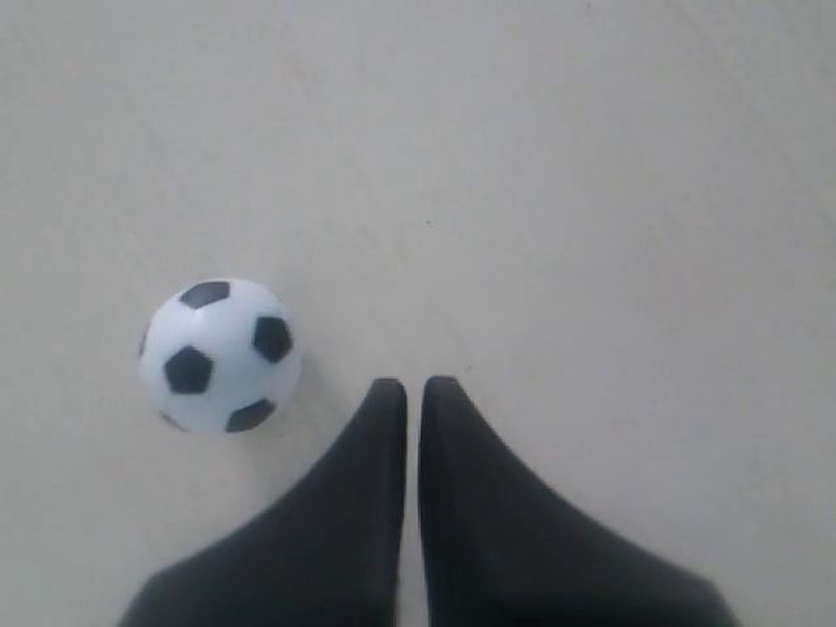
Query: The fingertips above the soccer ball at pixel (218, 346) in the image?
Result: No.
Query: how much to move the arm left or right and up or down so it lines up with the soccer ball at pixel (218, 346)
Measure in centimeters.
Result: Left 4.1 cm / up 1.5 cm.
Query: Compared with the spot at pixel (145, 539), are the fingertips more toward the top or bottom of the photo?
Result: Top.
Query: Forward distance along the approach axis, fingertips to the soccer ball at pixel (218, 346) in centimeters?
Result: About 1.5 cm.
